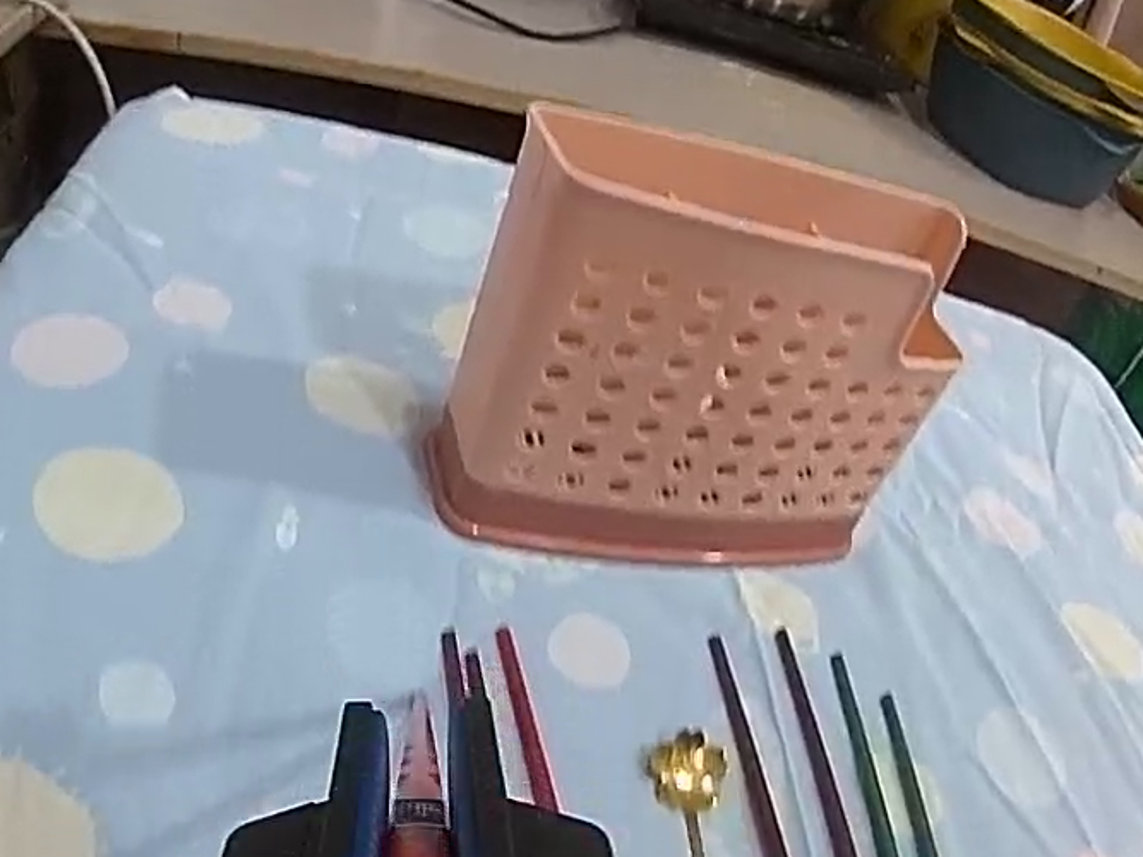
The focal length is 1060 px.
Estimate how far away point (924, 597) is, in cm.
41.9
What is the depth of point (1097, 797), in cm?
35.1
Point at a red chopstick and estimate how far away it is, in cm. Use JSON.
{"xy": [760, 801], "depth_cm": 32.4}
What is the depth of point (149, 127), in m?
0.579
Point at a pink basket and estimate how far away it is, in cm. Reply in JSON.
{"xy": [703, 353], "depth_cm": 33.6}
